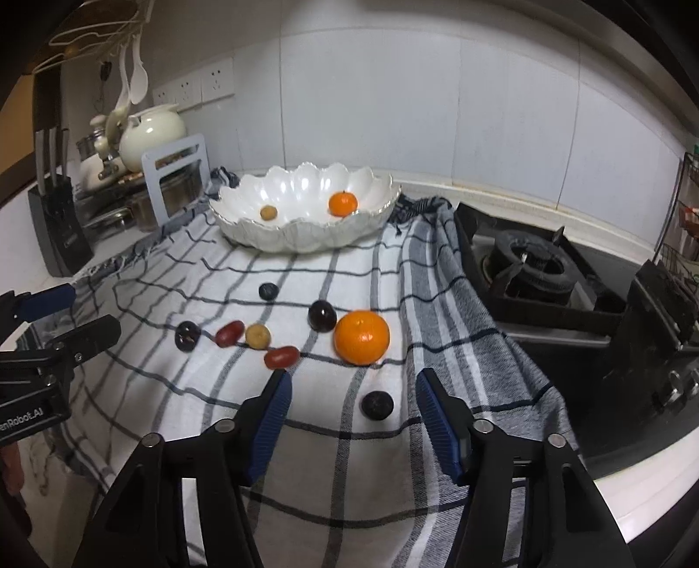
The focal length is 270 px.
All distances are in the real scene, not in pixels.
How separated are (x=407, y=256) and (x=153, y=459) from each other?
30.8 cm

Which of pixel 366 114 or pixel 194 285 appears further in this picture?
pixel 366 114

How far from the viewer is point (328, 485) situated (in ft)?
0.462

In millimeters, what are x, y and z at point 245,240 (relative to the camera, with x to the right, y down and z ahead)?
(-136, -76, 315)

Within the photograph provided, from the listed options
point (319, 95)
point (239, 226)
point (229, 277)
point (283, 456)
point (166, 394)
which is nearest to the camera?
point (283, 456)

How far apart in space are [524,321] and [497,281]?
0.047 meters

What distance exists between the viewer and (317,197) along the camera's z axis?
1.525ft

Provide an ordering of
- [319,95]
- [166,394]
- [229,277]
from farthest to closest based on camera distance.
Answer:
[319,95] → [229,277] → [166,394]

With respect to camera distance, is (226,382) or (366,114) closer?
(226,382)

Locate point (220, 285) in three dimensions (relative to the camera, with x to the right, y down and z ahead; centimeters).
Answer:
(-15.9, -1.8, 29.5)

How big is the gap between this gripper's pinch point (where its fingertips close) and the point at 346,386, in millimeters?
77

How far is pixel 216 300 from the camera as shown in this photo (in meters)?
0.273

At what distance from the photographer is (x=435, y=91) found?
35.6 cm

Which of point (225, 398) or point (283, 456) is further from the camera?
point (225, 398)

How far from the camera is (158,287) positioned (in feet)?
0.965

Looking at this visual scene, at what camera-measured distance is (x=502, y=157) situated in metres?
0.408

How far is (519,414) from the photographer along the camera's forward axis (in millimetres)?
158

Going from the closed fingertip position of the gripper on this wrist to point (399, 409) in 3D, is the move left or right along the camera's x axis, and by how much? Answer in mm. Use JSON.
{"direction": "right", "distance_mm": 32}

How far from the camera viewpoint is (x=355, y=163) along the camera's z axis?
0.480 metres

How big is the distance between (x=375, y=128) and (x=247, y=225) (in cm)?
32.5

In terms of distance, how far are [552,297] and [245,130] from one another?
24.01 inches

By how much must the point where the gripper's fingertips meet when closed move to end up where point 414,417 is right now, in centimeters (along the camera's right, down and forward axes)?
(4.0, 4.2, 3.7)

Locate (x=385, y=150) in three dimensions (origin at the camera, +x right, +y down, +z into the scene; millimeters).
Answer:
(62, -285, 453)

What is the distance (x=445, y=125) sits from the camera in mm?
396

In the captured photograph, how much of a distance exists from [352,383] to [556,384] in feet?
0.613

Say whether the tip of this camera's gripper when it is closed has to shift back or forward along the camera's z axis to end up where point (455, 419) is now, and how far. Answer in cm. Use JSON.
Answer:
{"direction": "back", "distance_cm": 5.1}

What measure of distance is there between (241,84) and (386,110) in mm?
303
